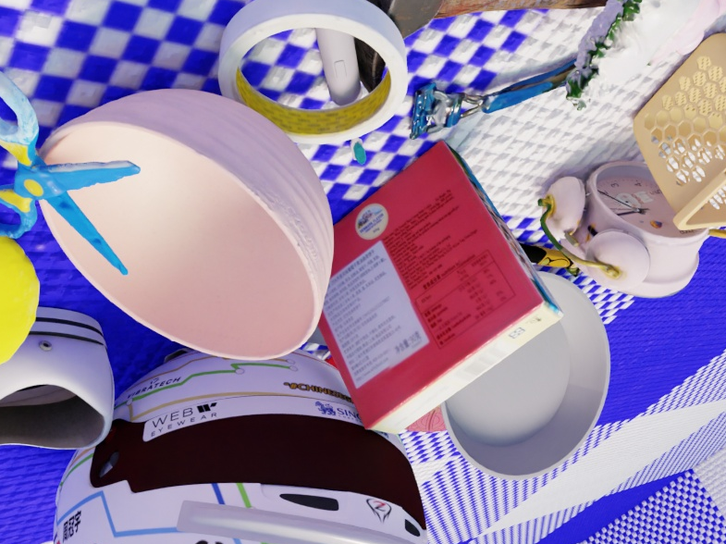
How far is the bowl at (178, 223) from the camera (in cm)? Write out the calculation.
Edges: (46, 224), (332, 224)
True size: about 14.5 cm
Size in the image = 332 - 46 = 286 px
Focal length: about 850 px
Distance = focal length * true size / size in the image = 850 * 14.5 / 286 = 43.1 cm
